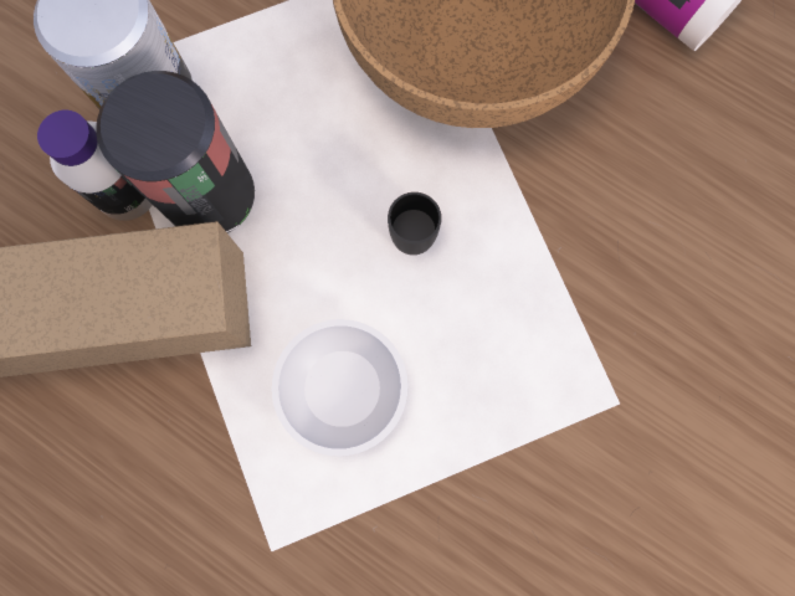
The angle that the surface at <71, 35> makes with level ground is 0 degrees.
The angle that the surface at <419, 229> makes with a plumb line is 90 degrees.
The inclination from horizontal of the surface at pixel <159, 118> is 0 degrees.
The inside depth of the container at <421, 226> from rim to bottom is 2.9 cm.
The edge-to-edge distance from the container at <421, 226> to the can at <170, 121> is 9.8 cm.
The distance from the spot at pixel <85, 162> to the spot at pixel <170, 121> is 7.3 cm.
